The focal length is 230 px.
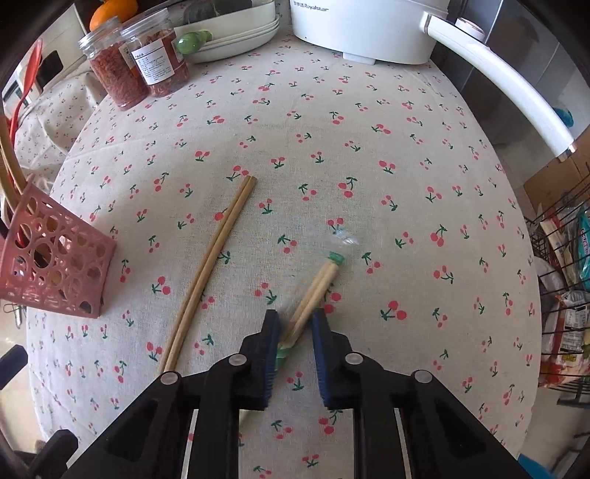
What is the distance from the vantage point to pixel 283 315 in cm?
12.8

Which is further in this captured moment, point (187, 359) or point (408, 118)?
point (408, 118)

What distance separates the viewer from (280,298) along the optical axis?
5.15 inches

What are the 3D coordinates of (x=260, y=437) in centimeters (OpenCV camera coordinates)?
(-2.2, 10.9, 10.6)

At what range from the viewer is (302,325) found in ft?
0.409

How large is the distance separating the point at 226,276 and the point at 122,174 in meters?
0.160

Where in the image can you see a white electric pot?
(361, 29)

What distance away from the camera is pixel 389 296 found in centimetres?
13.0

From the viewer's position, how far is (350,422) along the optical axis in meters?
0.108

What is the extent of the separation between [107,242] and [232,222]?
0.360ft

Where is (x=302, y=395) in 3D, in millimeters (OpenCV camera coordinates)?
(4, 79, 114)

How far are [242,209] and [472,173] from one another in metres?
0.208

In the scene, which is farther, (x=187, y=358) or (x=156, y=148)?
(x=156, y=148)

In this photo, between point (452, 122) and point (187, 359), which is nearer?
point (187, 359)

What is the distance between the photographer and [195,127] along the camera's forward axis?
17.2cm

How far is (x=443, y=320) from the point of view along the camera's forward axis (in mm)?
123

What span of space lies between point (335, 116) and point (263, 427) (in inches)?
9.60

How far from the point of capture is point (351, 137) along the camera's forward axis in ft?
0.540
